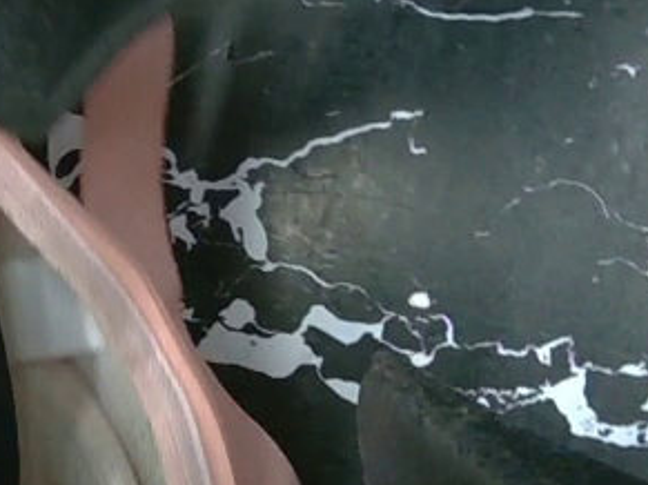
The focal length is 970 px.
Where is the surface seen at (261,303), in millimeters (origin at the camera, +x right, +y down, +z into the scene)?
(-16, 15, 238)

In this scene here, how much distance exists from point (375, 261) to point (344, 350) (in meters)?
0.022

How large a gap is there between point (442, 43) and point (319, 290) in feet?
0.208

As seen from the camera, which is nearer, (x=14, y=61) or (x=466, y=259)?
(x=14, y=61)

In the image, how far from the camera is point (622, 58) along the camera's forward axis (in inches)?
8.85

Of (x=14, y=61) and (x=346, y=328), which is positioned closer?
(x=14, y=61)

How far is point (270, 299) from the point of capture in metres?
0.238

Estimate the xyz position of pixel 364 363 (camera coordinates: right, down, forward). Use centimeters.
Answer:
(0.8, 2.9, 23.5)

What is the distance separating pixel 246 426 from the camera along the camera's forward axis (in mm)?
230

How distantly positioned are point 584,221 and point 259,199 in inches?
2.85

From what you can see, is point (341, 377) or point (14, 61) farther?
point (341, 377)

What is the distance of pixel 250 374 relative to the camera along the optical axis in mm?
239

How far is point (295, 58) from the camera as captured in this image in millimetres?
235

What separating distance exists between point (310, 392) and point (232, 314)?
0.087 ft

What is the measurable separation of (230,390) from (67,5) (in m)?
0.142

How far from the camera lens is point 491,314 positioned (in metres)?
0.230

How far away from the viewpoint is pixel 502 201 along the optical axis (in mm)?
229

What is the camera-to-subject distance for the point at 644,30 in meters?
0.224

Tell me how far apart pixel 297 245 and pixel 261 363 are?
0.099 feet

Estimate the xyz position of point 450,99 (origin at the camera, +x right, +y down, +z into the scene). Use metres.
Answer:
(0.027, -0.033, 0.230)

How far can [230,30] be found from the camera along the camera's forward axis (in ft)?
0.779
